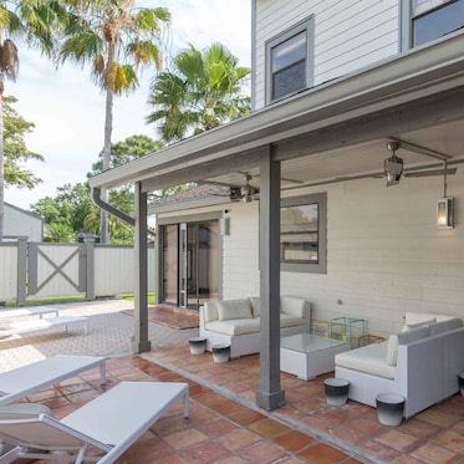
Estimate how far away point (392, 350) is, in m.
3.979
